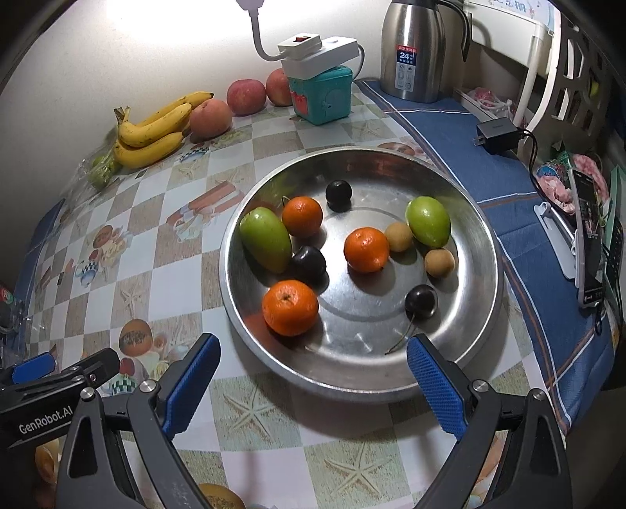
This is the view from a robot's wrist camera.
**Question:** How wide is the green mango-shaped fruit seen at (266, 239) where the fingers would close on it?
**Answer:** 35 mm.

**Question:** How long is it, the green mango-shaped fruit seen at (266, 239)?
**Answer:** 53 mm.

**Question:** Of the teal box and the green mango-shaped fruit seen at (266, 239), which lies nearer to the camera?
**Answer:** The green mango-shaped fruit.

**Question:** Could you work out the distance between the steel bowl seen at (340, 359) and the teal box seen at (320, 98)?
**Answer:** 325 mm.

